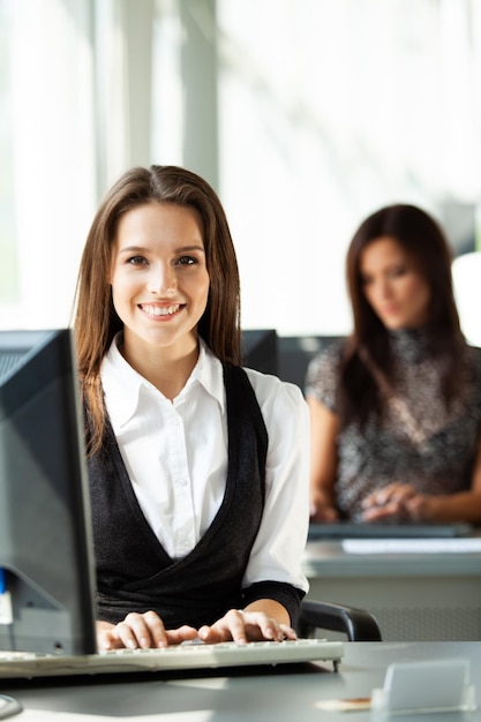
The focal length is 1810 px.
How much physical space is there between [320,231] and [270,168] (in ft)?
1.07

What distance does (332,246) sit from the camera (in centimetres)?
740

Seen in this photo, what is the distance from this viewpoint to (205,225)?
304cm

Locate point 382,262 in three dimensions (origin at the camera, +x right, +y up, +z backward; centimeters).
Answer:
(39, 27, -495)

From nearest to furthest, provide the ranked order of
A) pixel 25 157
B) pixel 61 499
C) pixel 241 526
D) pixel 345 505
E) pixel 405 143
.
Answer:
pixel 61 499 → pixel 241 526 → pixel 345 505 → pixel 25 157 → pixel 405 143

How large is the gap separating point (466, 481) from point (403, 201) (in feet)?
9.11

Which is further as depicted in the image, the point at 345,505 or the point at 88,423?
the point at 345,505

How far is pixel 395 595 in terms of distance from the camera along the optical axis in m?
3.97

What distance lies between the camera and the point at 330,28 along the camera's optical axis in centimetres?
736

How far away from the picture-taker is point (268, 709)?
2106 millimetres

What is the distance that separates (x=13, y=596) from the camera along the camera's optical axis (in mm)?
2076

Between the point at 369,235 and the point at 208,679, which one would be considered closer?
the point at 208,679

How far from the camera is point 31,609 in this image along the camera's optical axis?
205 cm

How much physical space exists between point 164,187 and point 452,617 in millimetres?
1451

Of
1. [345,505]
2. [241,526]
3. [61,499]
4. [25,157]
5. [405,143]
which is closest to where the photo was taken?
[61,499]

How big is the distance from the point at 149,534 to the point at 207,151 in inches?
188

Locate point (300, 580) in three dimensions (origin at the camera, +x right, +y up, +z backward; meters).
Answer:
(0.10, -0.36, -2.92)

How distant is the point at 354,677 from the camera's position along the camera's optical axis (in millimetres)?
2310

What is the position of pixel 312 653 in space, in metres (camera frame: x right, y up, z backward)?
(0.09, -0.38, -2.32)

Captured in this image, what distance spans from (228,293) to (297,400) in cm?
23

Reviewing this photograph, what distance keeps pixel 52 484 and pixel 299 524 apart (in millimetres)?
1034

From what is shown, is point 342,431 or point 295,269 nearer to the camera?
point 342,431

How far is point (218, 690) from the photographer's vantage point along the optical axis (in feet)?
7.34
